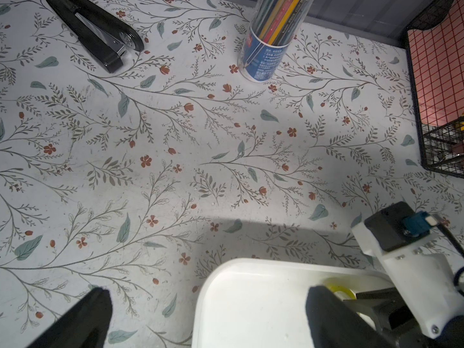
hand-frame displacement to the black stapler at column 102, row 33: 15.7 cm to the left, then 12.0 cm up, then 32.3 cm forward
